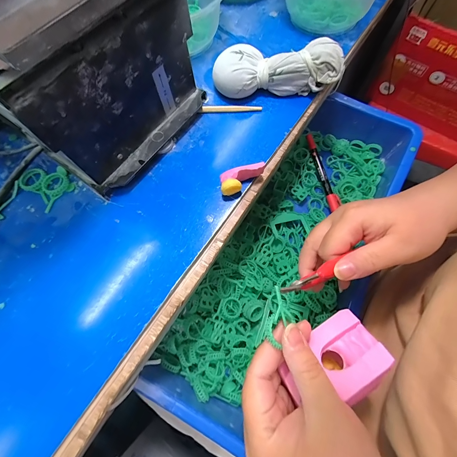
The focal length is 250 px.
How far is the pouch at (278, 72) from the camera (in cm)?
27.3
